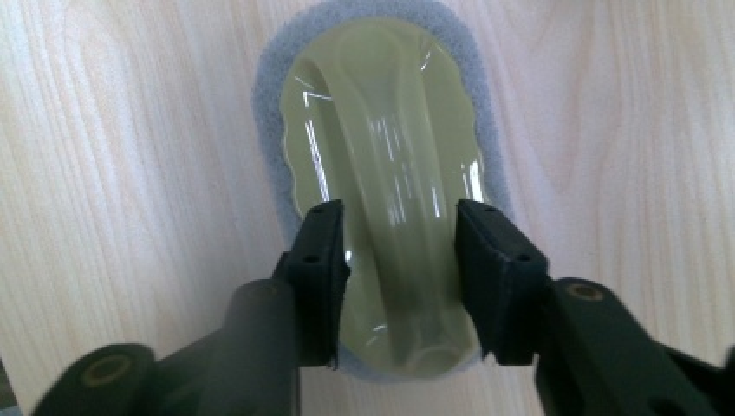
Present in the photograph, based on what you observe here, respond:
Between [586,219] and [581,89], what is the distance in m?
0.05

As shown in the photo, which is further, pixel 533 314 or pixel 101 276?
pixel 101 276

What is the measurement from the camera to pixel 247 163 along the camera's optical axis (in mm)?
147

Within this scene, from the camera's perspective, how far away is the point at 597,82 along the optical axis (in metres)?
0.15

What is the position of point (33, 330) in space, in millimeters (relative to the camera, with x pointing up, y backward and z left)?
(-51, -155, 138)

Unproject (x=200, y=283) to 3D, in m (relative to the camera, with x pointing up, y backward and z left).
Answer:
(-0.031, -0.154, 0.068)

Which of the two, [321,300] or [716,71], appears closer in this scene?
[321,300]

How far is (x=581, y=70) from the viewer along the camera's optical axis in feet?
0.48

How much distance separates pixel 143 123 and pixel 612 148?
0.19m

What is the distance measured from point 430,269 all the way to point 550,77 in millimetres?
101

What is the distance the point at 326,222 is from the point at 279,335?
35mm

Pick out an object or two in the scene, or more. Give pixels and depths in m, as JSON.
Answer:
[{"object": "glossy yellow-green handle", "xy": [382, 111], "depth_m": 0.094}]

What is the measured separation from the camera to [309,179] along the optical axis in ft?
0.37

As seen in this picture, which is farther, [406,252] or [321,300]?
[406,252]

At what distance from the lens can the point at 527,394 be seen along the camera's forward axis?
167mm

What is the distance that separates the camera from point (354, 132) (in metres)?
0.10

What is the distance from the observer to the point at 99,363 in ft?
0.18

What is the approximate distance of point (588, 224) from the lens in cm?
15.6
